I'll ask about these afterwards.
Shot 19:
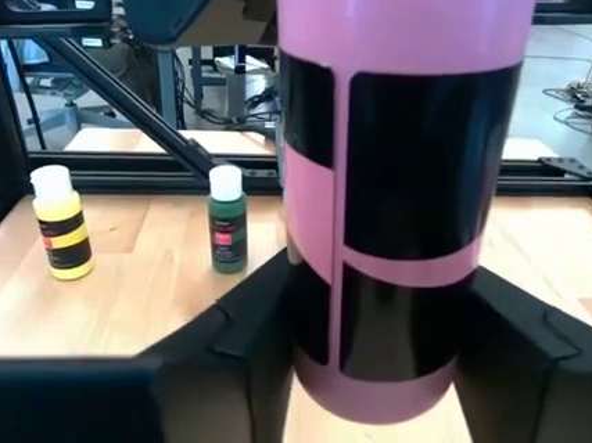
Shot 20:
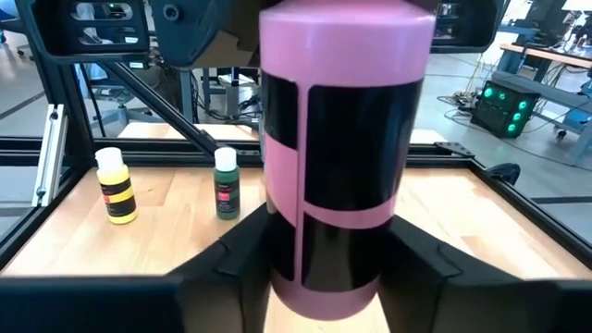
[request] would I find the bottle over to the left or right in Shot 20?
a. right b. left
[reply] b. left
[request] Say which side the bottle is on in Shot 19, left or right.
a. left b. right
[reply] a. left
